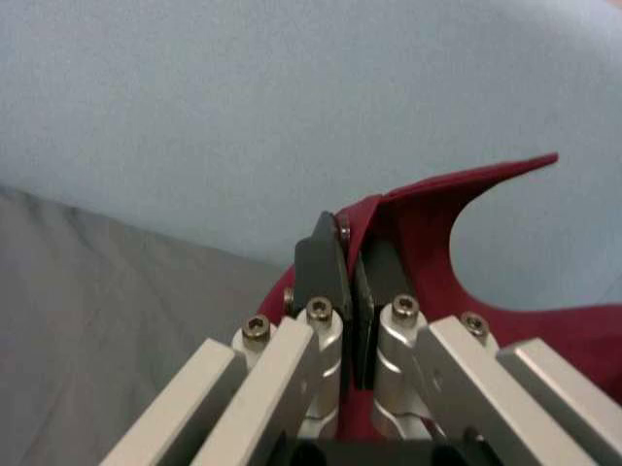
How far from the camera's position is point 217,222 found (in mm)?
471

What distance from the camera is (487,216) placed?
1.576ft

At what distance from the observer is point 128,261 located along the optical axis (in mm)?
378

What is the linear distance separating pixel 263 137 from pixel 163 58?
0.444 feet

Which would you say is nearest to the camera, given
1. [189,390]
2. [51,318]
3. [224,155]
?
[189,390]

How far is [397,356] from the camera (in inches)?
3.56

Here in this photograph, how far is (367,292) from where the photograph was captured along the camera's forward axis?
99mm

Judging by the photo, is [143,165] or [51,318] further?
[143,165]

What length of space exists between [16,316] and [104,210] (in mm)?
197

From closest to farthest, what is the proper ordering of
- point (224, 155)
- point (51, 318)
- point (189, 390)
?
1. point (189, 390)
2. point (51, 318)
3. point (224, 155)

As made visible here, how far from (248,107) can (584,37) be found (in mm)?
417

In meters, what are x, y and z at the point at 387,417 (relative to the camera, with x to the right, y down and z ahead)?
(0.025, 0.043, 0.099)

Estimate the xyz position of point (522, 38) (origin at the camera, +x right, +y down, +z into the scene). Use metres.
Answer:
(0.256, -0.179, 0.371)

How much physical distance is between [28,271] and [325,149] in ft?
1.135

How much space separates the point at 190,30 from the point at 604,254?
2.203 feet

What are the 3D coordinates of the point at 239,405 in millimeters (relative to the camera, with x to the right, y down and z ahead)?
(-14, 26, 64)

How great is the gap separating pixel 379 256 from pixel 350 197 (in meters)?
0.350

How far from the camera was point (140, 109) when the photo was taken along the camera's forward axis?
15.51 inches

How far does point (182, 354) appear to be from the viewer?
309 millimetres

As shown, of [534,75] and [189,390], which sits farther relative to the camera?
[534,75]

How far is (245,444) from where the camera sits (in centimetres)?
5.7

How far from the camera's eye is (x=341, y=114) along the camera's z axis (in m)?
0.404
